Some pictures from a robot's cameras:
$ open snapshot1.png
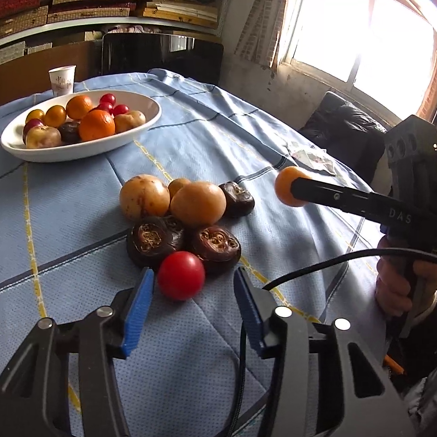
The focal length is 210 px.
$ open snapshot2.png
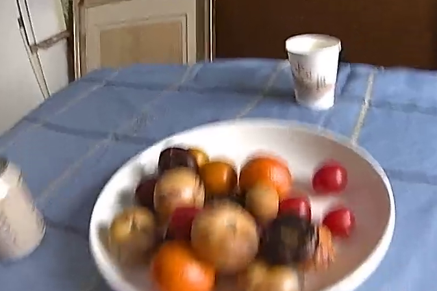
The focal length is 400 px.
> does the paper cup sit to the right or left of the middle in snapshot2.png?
Right
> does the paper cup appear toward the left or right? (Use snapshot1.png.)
Left
